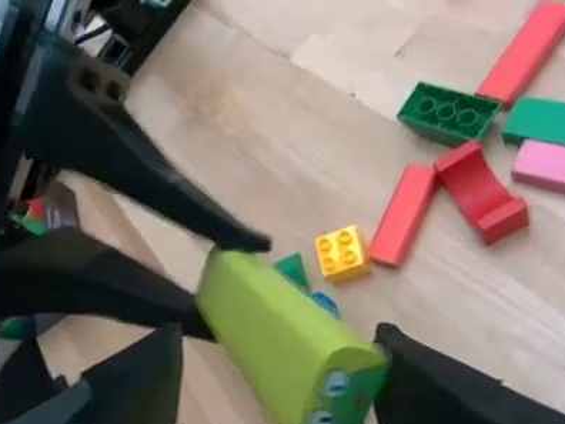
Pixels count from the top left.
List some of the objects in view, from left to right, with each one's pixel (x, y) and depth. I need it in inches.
- dark green toy brick: [291, 267]; 14.7 in
- yellow toy brick: [341, 254]; 13.5 in
- red rectangular block: [404, 213]; 13.0 in
- dark green toy brick: [448, 117]; 12.9 in
- red curved block: [495, 214]; 11.1 in

